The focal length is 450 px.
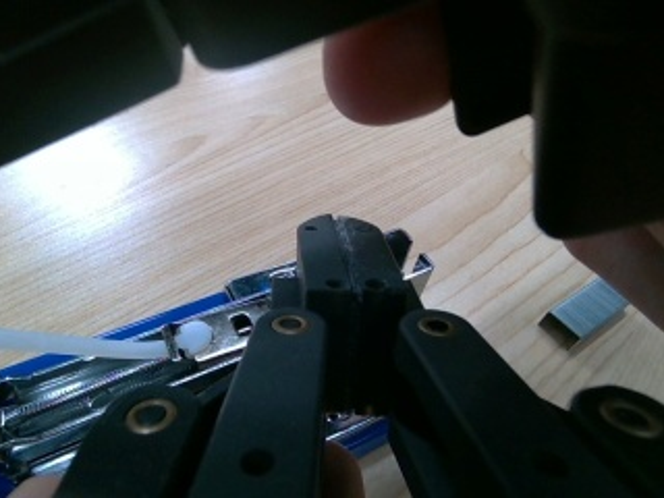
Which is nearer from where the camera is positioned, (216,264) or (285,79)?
(216,264)

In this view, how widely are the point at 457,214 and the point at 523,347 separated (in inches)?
2.57

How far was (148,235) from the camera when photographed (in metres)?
0.16

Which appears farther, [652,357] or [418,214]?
[418,214]

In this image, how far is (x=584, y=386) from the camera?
0.15 meters

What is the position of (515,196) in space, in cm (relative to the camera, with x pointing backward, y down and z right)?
(-21.6, -2.4, 8.4)

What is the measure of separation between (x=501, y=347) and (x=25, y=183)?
0.613 ft

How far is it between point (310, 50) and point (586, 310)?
0.742 ft

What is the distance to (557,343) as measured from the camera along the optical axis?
159 mm

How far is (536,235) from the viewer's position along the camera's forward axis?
0.20m

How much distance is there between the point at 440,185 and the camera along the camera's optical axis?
0.698 ft

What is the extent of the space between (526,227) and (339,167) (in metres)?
0.09

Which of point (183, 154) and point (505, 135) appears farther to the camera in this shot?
point (505, 135)

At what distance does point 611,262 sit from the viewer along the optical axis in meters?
0.08

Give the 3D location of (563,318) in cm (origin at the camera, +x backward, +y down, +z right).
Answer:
(-15.6, 2.3, 7.6)

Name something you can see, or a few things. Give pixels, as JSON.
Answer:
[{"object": "opened blue stapler", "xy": [61, 401]}]

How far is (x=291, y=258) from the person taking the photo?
0.542 ft

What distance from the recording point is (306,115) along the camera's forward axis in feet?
0.78
